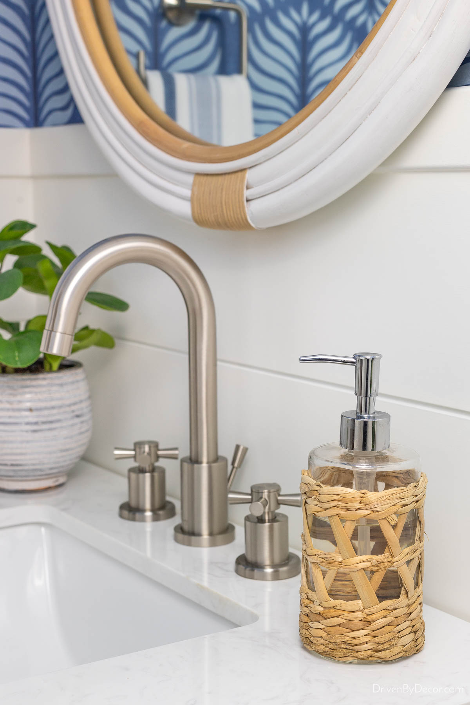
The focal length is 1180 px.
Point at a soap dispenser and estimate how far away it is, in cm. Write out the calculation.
Location: (363, 534)
Edge pixels: (361, 352), (363, 661)
Apparent size = √((363 - 361)² + (661 - 352)²) = 309 px
Actual size ≈ 17.9 cm
Distance = focal length × actual size / apparent size = 1180 × 17.9 / 309 = 68.4 cm
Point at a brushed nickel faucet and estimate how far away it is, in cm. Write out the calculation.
Location: (201, 370)
Edge pixels: (111, 239), (233, 537)
Apparent size = √((233 - 111)² + (537 - 239)²) = 322 px
Actual size ≈ 23.6 cm
Distance = focal length × actual size / apparent size = 1180 × 23.6 / 322 = 86.5 cm
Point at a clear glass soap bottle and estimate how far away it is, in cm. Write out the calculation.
Location: (364, 473)
Edge pixels: (357, 598), (361, 352)
Apparent size = √((361 - 357)² + (598 - 352)²) = 246 px
Actual size ≈ 14.3 cm
Distance = focal length × actual size / apparent size = 1180 × 14.3 / 246 = 68.6 cm
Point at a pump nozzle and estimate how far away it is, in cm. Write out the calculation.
Location: (365, 413)
Edge pixels: (351, 357), (372, 450)
Apparent size = √((372 - 351)² + (450 - 357)²) = 95 px
Actual size ≈ 5.6 cm
Distance = focal length × actual size / apparent size = 1180 × 5.6 / 95 = 69.6 cm
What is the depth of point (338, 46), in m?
0.79
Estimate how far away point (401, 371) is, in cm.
78.2
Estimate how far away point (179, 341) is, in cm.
100.5
